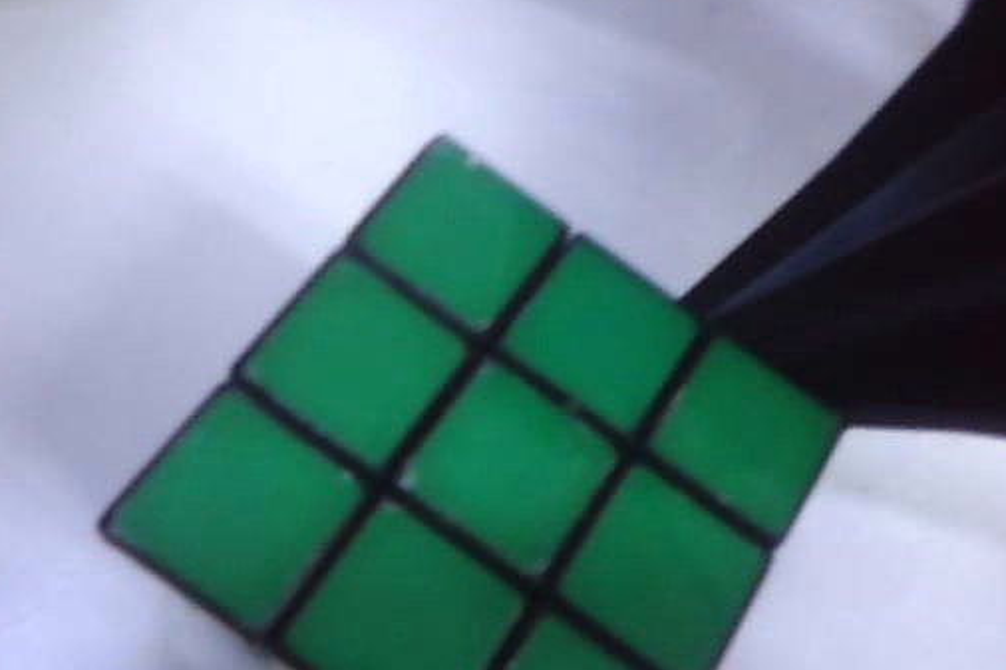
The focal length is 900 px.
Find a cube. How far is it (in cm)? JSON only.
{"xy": [488, 490], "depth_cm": 8.4}
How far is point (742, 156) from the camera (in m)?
0.18
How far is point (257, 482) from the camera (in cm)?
8.0
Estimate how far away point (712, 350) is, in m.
0.10
